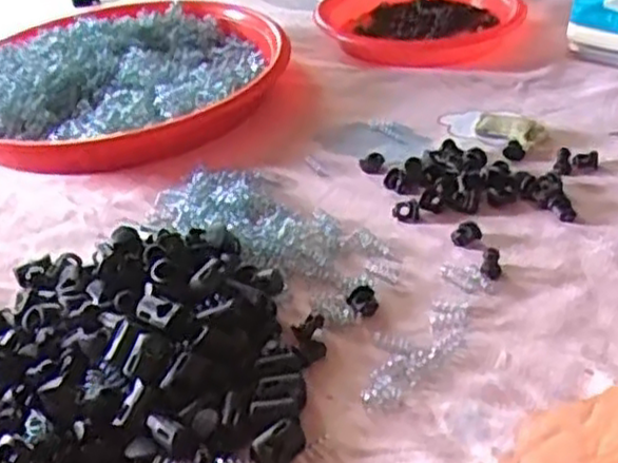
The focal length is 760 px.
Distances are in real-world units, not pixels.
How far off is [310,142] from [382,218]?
0.102m

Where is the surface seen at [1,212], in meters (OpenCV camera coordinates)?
(-0.183, -0.011, 0.448)

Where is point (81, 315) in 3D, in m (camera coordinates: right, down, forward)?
(-0.099, 0.037, 0.328)

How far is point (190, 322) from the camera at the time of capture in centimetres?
32.5

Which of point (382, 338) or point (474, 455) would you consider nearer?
point (474, 455)

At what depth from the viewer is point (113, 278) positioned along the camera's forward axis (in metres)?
0.356

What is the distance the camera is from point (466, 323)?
338mm

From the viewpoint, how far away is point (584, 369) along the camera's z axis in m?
0.309

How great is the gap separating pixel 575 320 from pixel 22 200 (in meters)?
0.320

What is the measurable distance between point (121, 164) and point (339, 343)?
0.211 metres

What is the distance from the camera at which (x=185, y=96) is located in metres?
0.502

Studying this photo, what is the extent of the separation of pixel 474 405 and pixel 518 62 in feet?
1.183

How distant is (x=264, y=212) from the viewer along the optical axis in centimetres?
41.2

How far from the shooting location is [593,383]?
304 mm

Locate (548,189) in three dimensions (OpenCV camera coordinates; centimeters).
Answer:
(12.8, -2.3, 40.6)

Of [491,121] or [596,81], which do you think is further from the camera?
[596,81]

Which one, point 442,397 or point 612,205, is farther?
point 612,205

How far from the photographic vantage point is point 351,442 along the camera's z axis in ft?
0.952

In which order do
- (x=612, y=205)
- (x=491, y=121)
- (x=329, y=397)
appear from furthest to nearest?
(x=491, y=121), (x=612, y=205), (x=329, y=397)

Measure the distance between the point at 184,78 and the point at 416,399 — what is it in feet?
1.020

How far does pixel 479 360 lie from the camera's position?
0.321 metres

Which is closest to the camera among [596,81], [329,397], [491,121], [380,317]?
[329,397]

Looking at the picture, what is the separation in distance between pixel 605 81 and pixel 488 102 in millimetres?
97
